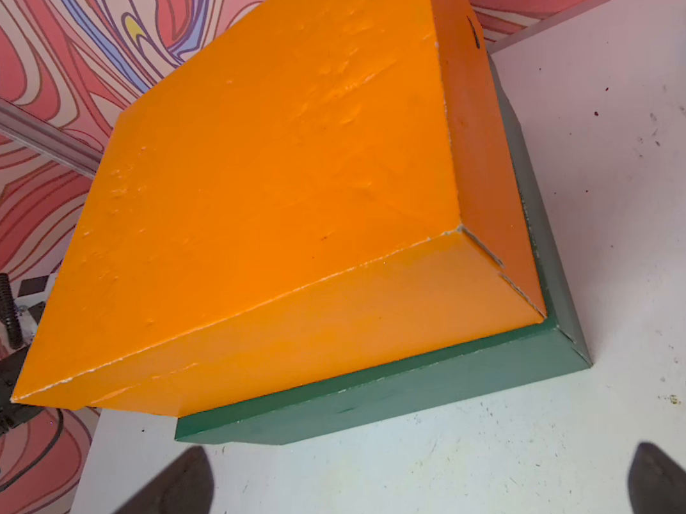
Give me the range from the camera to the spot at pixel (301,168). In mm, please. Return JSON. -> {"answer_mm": 233}
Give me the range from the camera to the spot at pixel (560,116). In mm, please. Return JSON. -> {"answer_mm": 403}
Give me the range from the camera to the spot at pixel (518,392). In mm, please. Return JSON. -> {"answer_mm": 342}
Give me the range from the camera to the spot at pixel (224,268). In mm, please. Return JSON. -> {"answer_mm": 242}
